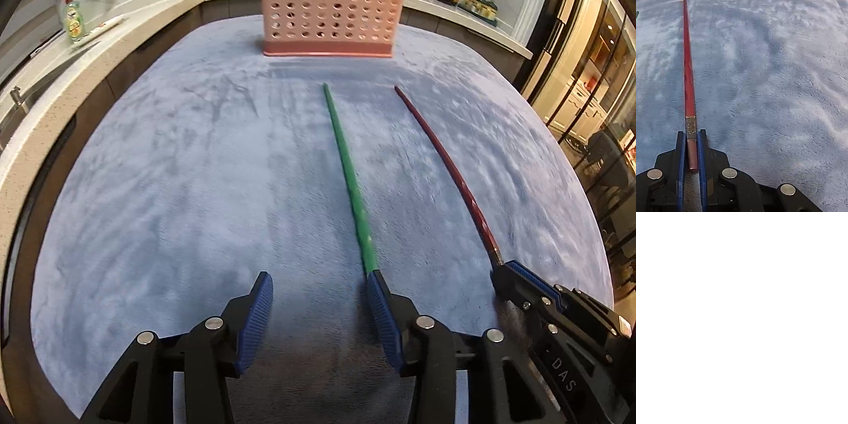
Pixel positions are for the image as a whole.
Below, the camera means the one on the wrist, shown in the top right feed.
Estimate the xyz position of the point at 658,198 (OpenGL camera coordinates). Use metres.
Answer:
(-0.031, -0.039, -0.064)

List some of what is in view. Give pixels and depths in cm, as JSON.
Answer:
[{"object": "red chopstick", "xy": [688, 68], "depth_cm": 15.7}]

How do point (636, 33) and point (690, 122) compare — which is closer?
point (690, 122)

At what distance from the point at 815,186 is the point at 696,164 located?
0.258 ft

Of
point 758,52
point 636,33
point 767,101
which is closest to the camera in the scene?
point 767,101

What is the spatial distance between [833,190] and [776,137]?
56 mm

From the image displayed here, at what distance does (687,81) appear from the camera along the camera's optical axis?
0.484 ft

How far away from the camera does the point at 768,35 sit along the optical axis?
0.177m

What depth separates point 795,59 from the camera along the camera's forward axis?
159mm

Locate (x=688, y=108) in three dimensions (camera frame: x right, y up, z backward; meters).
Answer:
(-0.039, -0.002, -0.134)

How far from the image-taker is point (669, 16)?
8.40 inches

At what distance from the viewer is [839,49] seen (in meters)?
0.166

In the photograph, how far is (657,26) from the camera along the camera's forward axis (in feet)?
0.670

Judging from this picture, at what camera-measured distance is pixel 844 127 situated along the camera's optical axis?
12.6 centimetres

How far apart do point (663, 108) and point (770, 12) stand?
16.0cm

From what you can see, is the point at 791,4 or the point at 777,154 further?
the point at 791,4

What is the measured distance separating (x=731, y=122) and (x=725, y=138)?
12 millimetres

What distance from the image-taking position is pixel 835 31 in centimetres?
18.2
